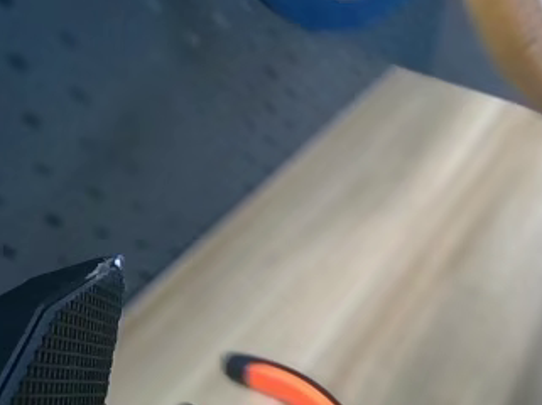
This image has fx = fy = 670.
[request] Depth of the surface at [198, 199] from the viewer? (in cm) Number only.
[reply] 37
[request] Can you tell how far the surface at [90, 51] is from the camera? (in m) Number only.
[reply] 0.25
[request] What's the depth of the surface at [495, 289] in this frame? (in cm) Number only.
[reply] 37
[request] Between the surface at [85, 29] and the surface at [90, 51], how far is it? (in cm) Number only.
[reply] 1
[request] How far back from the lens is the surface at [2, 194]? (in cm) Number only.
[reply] 25
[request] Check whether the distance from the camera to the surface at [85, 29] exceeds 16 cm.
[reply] yes
